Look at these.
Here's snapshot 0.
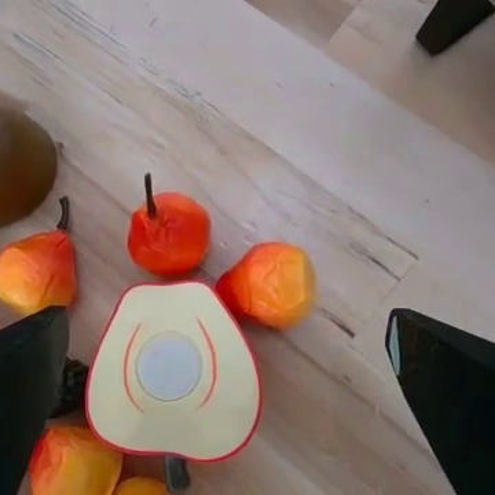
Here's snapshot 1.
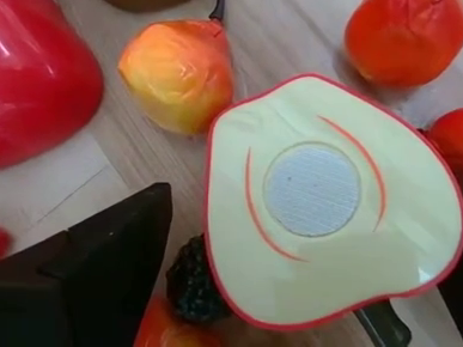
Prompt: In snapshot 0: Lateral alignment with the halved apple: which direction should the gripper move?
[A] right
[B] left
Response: [B]

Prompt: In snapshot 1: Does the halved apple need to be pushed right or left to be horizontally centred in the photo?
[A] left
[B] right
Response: [A]

